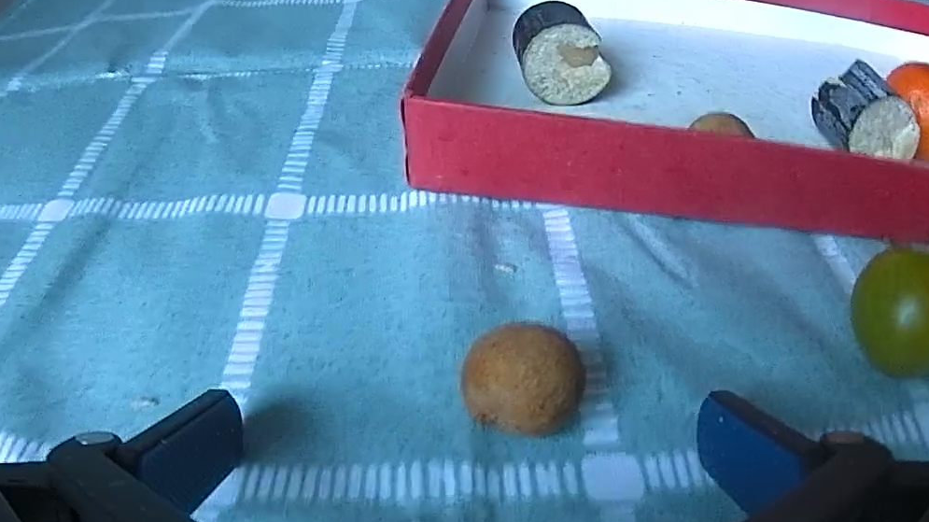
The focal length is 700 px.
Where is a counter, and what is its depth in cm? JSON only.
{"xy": [72, 160], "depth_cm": 25.2}
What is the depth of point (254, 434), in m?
0.15
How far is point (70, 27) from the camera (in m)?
0.38
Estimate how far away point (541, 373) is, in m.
0.15
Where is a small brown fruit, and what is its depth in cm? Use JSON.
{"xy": [522, 379], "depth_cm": 14.5}
